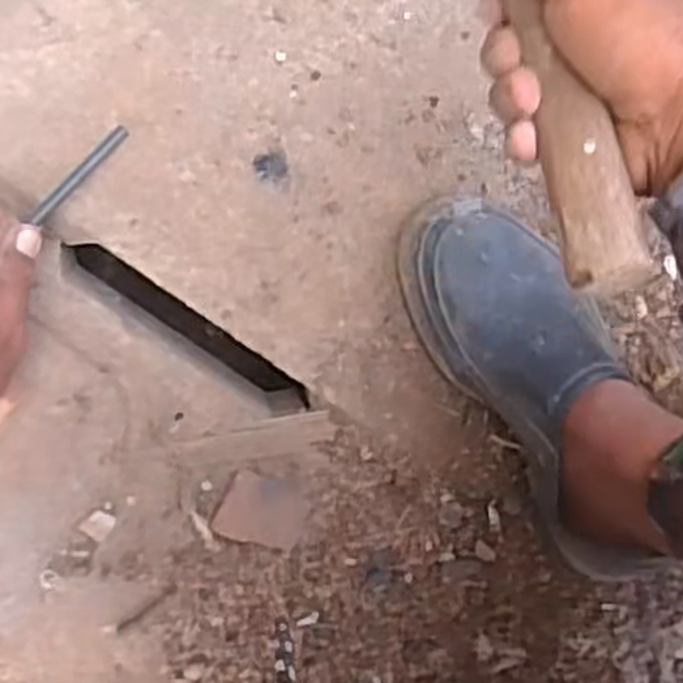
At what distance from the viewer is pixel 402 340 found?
2.148ft

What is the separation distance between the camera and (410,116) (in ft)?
2.055

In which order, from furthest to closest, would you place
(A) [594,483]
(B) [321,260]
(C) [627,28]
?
(B) [321,260], (A) [594,483], (C) [627,28]

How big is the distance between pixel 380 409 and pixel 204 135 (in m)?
0.221

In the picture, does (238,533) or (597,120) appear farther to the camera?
(238,533)

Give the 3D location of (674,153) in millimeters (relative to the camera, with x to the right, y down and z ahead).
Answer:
(128, -72, 351)

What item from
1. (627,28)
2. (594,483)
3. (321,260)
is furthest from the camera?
(321,260)

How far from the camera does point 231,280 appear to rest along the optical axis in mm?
634

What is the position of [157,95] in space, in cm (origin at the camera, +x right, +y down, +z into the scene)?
(-11.8, -15.7, 60.2)

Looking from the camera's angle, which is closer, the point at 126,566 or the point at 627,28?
the point at 627,28

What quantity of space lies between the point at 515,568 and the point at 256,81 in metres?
0.380

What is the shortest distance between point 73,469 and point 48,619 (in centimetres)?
10.3

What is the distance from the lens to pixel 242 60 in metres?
0.603

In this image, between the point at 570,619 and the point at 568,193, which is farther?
the point at 570,619

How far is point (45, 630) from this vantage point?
0.662 m

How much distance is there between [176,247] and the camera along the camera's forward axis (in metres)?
0.625

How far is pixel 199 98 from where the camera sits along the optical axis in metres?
0.605

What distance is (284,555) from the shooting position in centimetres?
67.1

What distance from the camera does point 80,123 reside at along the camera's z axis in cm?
59.9

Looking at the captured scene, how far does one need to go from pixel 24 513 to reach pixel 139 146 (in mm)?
250

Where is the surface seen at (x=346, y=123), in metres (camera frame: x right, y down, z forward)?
(0.003, -0.145, 0.621)

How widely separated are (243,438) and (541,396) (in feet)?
0.675

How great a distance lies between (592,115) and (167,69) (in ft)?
1.074
